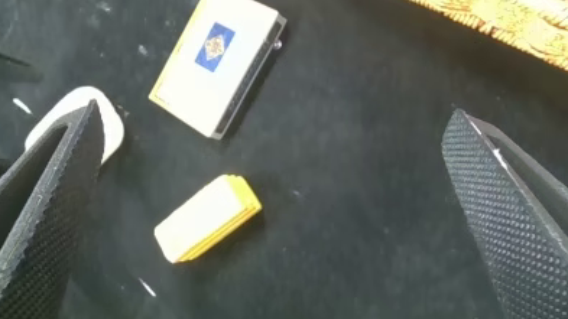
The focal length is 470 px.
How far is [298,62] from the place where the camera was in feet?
1.067

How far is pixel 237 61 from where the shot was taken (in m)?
0.323

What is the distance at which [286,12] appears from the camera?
13.07 inches

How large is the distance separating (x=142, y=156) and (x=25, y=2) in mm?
210

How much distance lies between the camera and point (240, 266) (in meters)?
0.323

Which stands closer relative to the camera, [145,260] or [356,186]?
[356,186]

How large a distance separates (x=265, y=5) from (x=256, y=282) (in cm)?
19.6

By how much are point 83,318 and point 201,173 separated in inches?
6.08

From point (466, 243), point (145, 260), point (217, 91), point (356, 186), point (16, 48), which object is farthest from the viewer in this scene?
point (16, 48)

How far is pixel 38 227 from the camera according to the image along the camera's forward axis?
0.083 metres

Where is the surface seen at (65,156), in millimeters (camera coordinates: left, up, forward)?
(48, 1, 99)

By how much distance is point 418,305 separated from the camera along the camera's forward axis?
28.3cm

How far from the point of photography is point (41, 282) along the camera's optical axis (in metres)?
0.084

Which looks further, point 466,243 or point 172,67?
point 172,67

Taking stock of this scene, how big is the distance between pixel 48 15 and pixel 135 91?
0.130m

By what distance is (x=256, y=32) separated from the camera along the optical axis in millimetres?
320

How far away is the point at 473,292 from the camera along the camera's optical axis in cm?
27.4

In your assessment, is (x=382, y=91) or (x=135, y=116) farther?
(x=135, y=116)

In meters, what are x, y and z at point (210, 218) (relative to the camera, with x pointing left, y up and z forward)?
(0.048, -0.038, 0.301)

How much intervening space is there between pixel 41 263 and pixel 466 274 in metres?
0.246

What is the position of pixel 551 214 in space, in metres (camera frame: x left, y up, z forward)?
(-0.052, -0.011, 0.097)

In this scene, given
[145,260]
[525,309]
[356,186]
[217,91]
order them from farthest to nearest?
[145,260] > [217,91] > [356,186] > [525,309]

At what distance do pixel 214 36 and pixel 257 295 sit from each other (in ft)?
0.597
